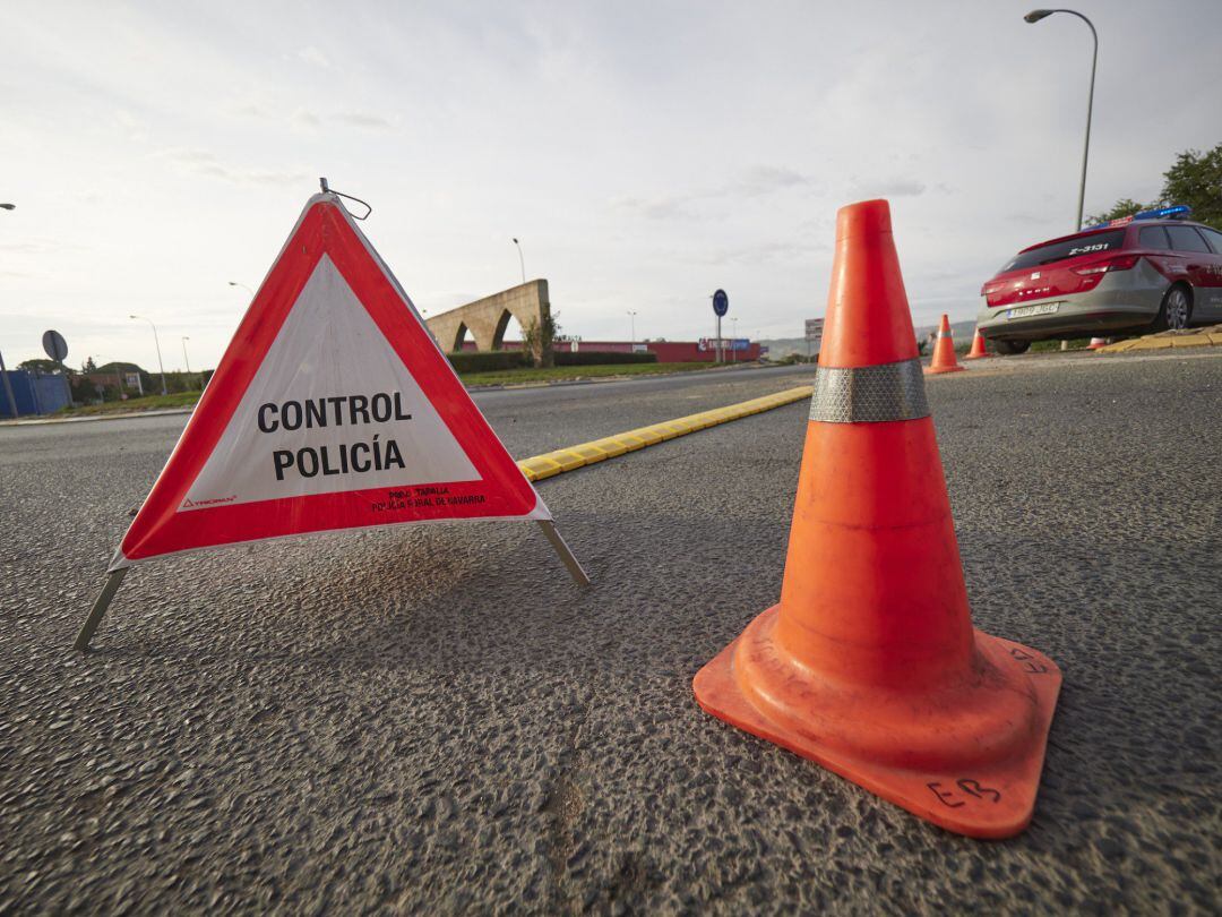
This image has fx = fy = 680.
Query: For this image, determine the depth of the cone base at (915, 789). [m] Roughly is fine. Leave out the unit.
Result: 0.54
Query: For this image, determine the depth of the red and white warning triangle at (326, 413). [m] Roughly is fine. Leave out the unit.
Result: 0.92
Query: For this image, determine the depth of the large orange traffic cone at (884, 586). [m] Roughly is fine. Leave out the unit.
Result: 0.64
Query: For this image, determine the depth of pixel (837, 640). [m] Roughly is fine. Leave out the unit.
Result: 0.64
